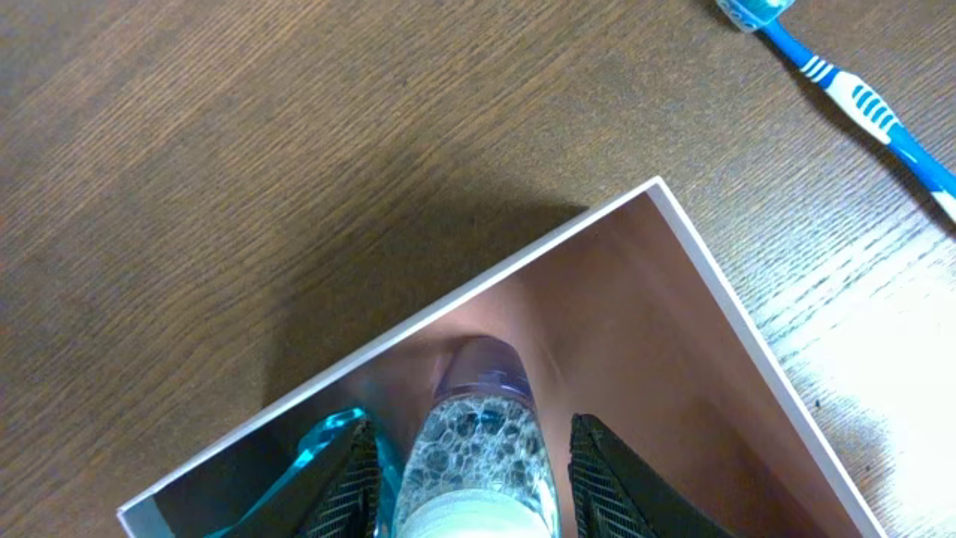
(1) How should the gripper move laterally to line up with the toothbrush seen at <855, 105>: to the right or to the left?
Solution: Right
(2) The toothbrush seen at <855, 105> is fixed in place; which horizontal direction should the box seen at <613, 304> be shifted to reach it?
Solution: Right
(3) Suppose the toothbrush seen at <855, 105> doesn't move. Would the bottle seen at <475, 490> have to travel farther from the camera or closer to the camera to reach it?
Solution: Farther
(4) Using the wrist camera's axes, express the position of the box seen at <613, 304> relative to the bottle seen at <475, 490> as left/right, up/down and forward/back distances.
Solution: Right by 6.5 cm, up by 3.5 cm, forward by 11.9 cm
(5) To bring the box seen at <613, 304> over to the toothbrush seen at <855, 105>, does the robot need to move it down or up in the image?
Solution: Up
